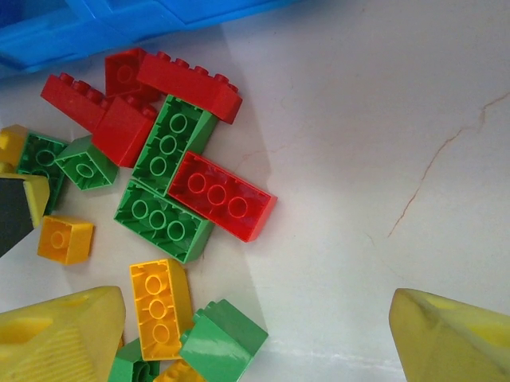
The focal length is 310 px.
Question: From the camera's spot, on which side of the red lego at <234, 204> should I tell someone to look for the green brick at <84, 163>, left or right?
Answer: Left.

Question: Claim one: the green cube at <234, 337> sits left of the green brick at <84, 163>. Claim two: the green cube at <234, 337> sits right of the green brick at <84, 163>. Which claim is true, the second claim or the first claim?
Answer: The second claim.

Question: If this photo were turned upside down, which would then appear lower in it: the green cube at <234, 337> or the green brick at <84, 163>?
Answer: The green brick.

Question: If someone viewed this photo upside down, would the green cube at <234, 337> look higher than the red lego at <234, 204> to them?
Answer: Yes.

